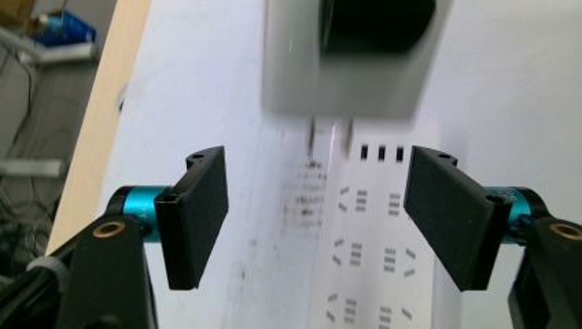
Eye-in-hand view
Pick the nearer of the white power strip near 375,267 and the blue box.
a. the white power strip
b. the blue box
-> a. the white power strip
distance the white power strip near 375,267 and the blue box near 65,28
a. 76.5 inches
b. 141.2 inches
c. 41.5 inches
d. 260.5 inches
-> a. 76.5 inches
